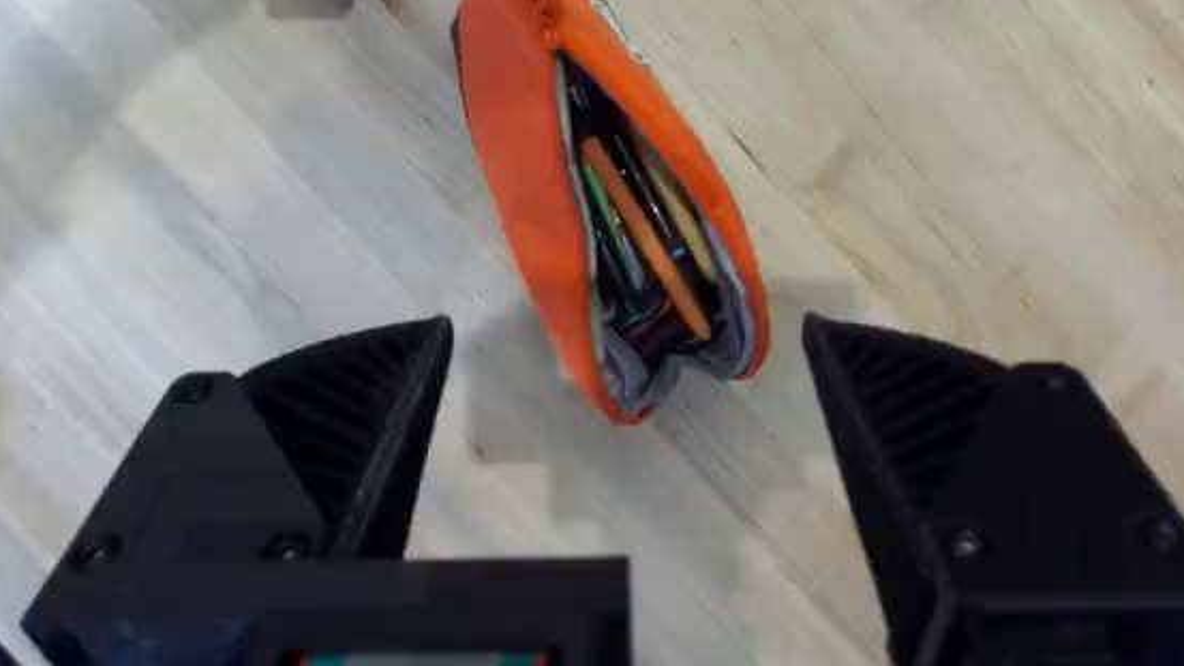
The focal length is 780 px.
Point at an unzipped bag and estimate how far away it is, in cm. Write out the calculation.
Pixel: (564, 195)
Endpoints: (496, 207), (690, 128)
Apparent size = √((690 - 496)² + (207 - 128)²) = 209 px
True size ≈ 9.5 cm
Depth = focal length · true size / apparent size = 780 · 9.5 / 209 = 35.5 cm
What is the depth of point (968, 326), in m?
0.423
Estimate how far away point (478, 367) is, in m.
0.408
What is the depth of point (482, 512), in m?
0.407
